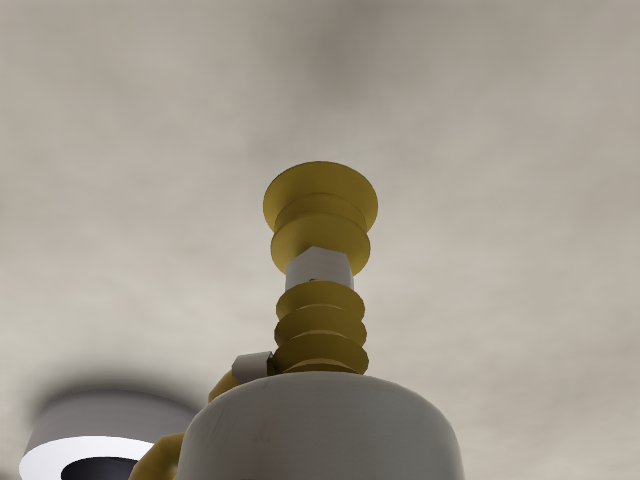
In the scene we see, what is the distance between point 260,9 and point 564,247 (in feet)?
0.371

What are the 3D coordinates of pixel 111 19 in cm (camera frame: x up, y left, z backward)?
(4.9, 4.6, -12.7)

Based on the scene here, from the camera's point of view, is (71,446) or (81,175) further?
(71,446)

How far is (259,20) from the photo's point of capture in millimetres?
127

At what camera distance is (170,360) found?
21.5 cm

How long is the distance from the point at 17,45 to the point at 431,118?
9.9 cm

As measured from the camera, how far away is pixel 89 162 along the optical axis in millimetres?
153

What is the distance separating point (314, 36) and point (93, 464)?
223 millimetres

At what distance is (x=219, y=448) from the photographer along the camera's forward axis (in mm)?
68

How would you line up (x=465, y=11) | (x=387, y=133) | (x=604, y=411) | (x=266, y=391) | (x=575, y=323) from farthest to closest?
(x=604, y=411), (x=575, y=323), (x=387, y=133), (x=465, y=11), (x=266, y=391)

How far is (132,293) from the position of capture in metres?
0.189

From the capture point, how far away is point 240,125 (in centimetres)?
14.5

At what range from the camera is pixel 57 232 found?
17.0 cm

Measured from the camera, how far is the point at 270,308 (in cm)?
19.4

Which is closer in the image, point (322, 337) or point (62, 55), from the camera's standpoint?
point (322, 337)

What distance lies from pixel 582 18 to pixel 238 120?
0.082 m

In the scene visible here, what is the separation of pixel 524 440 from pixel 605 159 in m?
0.153

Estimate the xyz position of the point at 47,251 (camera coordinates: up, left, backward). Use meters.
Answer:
(-0.004, 0.083, -0.176)

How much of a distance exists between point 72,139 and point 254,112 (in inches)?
1.90

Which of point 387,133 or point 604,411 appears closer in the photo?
point 387,133

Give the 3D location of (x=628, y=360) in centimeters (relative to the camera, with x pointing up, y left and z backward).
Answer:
(-4.5, -11.5, -21.4)

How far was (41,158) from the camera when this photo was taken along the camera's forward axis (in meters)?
0.152

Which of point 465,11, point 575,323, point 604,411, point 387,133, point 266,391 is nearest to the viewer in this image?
point 266,391
